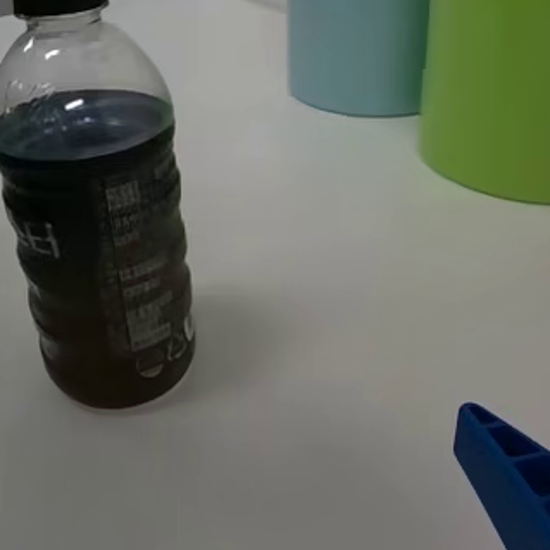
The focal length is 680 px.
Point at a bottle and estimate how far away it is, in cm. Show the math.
Position in the image: (80, 137)
Opposite edges: (4, 186), (172, 158)
Span in the image = sqrt((172 - 4)**2 + (186 - 158)**2) = 170 px
Physical span ~ 6.1 cm
Depth = focal length * physical span / span in the image = 680 * 6.1 / 170 = 24.4 cm
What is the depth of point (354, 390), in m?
0.290
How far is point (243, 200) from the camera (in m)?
0.440
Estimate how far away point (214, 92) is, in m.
0.619
